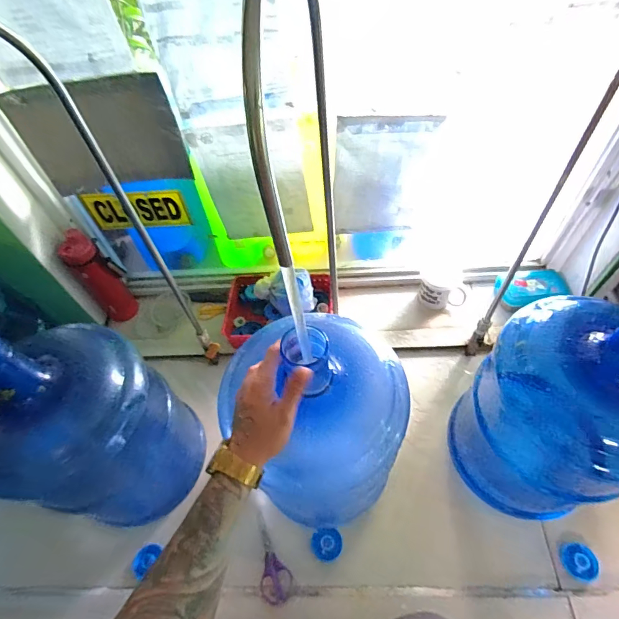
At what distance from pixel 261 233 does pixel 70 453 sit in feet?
2.021

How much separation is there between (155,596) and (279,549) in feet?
1.448

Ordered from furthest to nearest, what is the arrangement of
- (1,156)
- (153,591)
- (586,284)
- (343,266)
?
(343,266) → (586,284) → (1,156) → (153,591)

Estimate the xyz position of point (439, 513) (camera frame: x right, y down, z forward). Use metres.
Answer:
(0.254, 0.396, 0.770)

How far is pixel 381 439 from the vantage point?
0.497 metres

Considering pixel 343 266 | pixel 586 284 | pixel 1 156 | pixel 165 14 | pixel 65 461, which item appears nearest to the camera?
pixel 65 461

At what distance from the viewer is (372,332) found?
965 millimetres

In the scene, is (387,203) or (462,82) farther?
(387,203)

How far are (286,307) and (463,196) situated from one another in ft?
1.560

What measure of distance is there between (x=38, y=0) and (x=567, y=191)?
1035 millimetres

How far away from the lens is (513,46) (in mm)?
645

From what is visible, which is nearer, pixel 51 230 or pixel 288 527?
pixel 288 527

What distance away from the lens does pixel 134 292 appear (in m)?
1.070

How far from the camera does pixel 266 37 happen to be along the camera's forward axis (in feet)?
2.039

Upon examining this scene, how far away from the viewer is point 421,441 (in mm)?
823

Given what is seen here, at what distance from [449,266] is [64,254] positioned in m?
0.882

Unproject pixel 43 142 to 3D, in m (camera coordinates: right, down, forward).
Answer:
(-0.510, -0.319, 0.756)

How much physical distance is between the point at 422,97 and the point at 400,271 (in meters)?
0.405

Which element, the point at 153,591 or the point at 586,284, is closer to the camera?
the point at 153,591

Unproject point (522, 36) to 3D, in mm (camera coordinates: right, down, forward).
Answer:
(340, -435, 631)

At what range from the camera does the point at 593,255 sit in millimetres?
837

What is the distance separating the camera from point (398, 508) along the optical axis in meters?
0.779

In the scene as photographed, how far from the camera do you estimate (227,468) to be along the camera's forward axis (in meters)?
0.423
